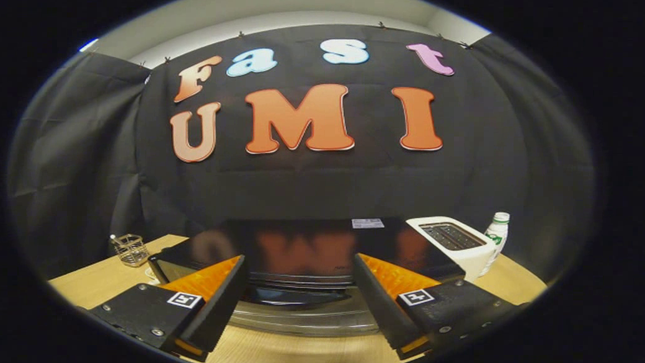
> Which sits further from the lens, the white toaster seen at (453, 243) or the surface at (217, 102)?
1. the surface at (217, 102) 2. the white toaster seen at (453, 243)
1. the surface at (217, 102)
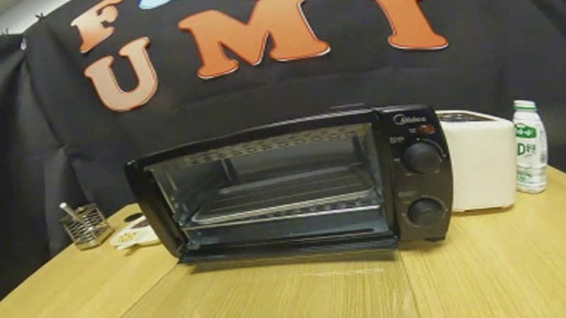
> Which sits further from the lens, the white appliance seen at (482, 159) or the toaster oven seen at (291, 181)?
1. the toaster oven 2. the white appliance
1. the toaster oven
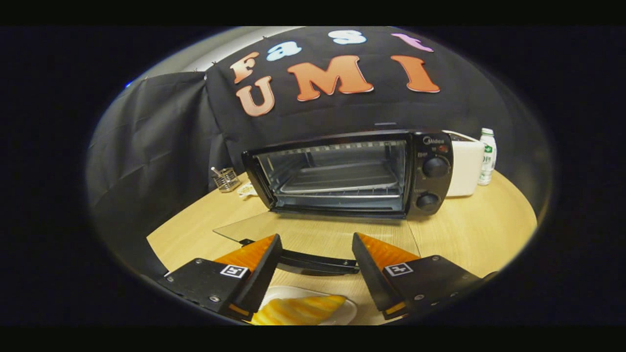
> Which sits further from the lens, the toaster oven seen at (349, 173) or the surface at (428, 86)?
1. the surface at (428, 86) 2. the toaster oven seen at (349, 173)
1. the surface at (428, 86)
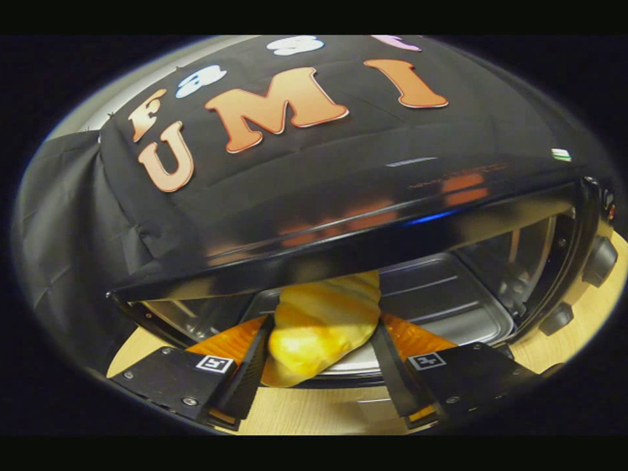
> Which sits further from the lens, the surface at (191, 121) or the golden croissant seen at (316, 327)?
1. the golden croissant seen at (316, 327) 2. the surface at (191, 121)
2. the surface at (191, 121)
